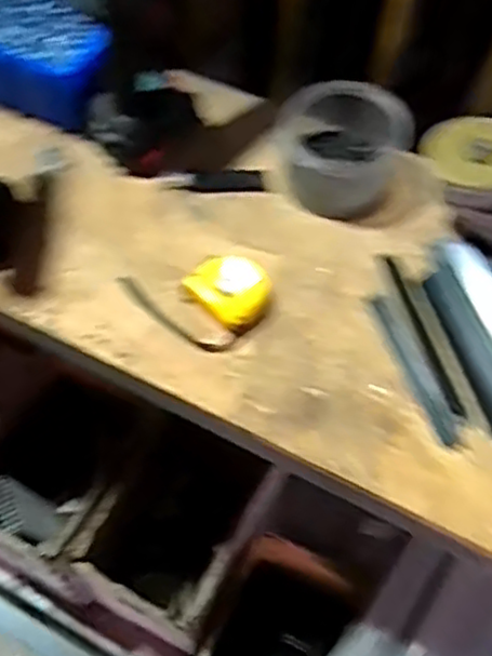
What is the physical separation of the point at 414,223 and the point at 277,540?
1.981ft

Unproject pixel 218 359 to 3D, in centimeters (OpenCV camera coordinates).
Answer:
(-2.6, 3.0, 70.4)

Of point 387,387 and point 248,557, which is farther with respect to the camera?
point 248,557

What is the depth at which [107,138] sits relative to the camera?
798 mm

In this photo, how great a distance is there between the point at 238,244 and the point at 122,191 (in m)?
0.143

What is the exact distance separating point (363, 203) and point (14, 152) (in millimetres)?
394

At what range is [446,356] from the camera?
0.709 meters

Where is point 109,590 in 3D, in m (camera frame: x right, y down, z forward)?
(-0.192, 0.371, 1.005)

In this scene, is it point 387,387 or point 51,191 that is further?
point 51,191

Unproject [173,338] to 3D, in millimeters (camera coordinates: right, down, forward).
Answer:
(-70, 11, 711)

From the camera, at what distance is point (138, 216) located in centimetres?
78.8

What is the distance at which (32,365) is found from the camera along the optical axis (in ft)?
4.127

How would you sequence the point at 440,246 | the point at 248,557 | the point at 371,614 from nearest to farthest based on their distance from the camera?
the point at 440,246
the point at 371,614
the point at 248,557

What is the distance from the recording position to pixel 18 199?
30.93 inches

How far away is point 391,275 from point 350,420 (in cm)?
16.5

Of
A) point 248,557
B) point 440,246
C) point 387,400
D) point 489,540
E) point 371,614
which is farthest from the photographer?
point 248,557

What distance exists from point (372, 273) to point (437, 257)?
6.3 centimetres

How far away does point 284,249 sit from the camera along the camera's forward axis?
2.527ft

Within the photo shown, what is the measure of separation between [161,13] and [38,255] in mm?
779

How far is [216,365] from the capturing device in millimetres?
700

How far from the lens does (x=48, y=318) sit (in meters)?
0.722

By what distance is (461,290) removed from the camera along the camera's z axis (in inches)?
28.72

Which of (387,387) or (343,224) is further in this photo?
(343,224)
